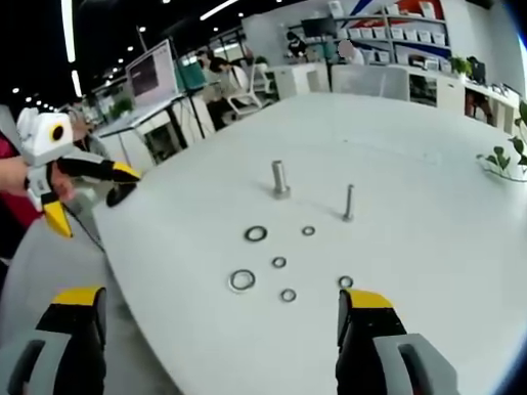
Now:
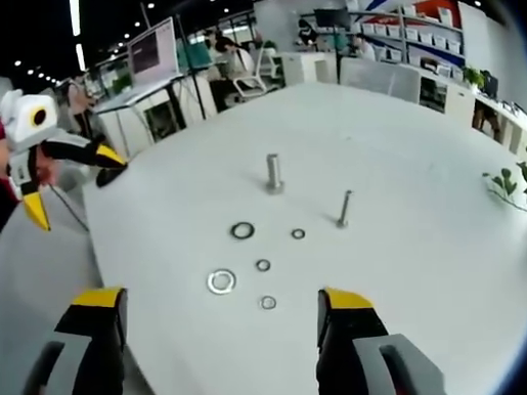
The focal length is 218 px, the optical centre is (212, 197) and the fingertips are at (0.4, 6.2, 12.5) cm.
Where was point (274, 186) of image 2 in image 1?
[281, 191]
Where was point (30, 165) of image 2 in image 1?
[48, 179]
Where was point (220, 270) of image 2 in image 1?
[239, 271]
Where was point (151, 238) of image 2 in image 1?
[169, 249]
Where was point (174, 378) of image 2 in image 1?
[204, 377]
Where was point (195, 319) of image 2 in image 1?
[220, 318]
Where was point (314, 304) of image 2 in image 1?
[335, 303]
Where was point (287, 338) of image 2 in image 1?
[309, 326]
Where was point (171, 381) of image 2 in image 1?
[201, 378]
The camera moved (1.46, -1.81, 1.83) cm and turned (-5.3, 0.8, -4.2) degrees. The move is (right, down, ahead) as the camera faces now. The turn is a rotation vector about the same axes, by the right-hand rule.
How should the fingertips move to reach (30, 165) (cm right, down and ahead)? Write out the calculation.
In image 1: (48, 179)
Lens distortion: too large to triangulate
Depth ≈ 20.3 cm
Right of the camera ≈ -23.2 cm
Down from the camera ≈ -4.1 cm
Offset = (right, down, depth) - fingertips = (-23.2, -4.1, 20.3) - (0.4, 6.2, 12.5) = (-23.6, -10.3, 7.8) cm
Between the fingers? no
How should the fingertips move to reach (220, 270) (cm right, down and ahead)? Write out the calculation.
In image 1: (239, 271)
Lens distortion: small
With the camera's turn undone = (239, 271) rotated by (5.3, -0.8, 4.2) degrees = (231, 251)
Disparity in y = 251 - 270 = -19 px
Pixels from centre = 251 - 197 = 54 px
Depth = (focal length · move down - pixels from centre · move ahead) / disparity = (218 · (-1.81) - 54 · 1.83) / (-19) = (-394.58 - 98.82) / (-19) = -493.4 / (-19) = 26.0 cm
Right of the camera ≈ 1.0 cm
Down from the camera ≈ 9.1 cm
Offset = (right, down, depth) - fingertips = (1.0, 9.1, 26.0) - (0.4, 6.2, 12.5) = (0.6, 2.9, 13.5) cm
Between the fingers? no
